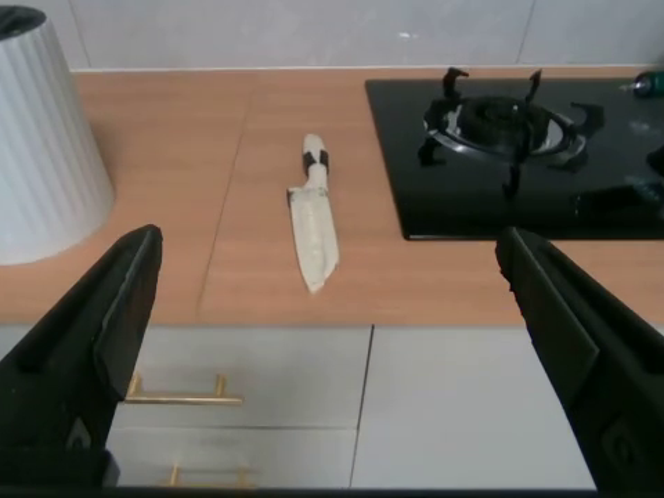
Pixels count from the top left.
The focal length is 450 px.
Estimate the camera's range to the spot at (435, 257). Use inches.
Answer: Approx. 17.3in.
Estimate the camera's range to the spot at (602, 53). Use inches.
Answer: Approx. 33.6in.
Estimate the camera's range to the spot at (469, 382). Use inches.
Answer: Approx. 20.5in.
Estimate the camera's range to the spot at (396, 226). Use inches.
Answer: Approx. 18.6in.
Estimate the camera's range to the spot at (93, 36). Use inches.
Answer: Approx. 30.3in.
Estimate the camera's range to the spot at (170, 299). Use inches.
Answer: Approx. 15.2in.
